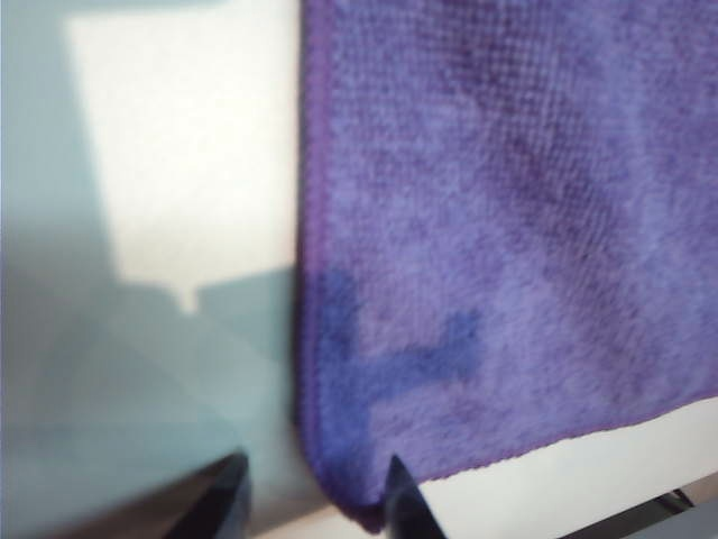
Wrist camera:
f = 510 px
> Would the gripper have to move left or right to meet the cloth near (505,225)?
Right
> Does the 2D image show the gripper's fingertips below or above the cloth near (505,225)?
Below
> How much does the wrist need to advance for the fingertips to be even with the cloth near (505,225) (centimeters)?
2.9 centimeters
